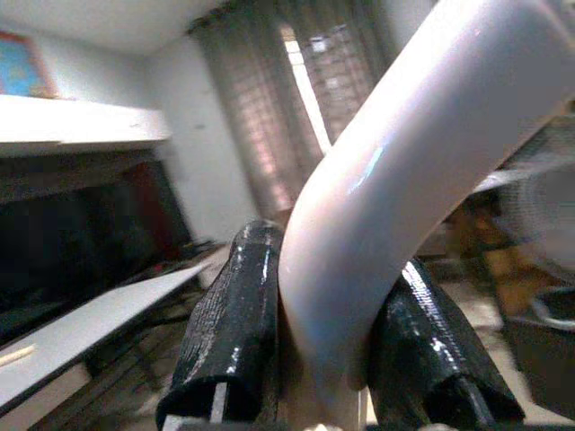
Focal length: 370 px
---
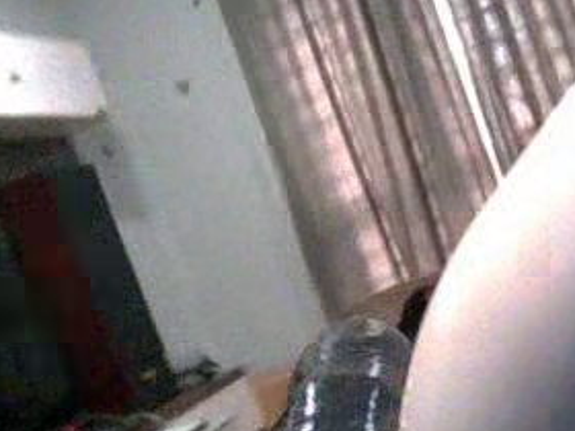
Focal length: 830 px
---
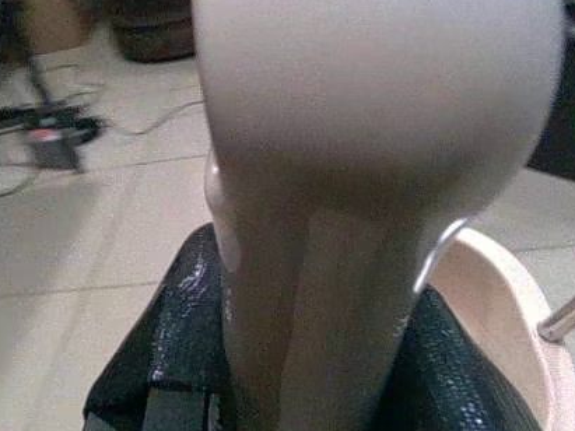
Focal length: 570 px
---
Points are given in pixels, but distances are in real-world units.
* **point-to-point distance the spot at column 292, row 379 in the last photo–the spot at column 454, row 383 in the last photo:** 0.017 m
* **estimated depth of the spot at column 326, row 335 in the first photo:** 0.063 m
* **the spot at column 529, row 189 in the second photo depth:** 0.059 m
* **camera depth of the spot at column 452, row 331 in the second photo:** 0.061 m
